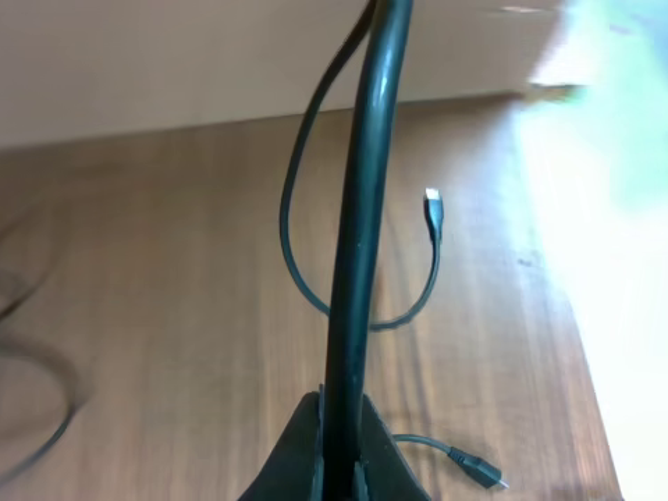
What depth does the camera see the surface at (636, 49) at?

19.3 inches

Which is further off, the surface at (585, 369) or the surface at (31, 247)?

the surface at (31, 247)

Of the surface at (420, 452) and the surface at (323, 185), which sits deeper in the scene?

the surface at (323, 185)

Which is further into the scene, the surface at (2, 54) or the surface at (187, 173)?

the surface at (187, 173)

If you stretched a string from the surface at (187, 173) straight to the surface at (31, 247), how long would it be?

7.1 inches

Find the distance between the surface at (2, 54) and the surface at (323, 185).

11.8 inches

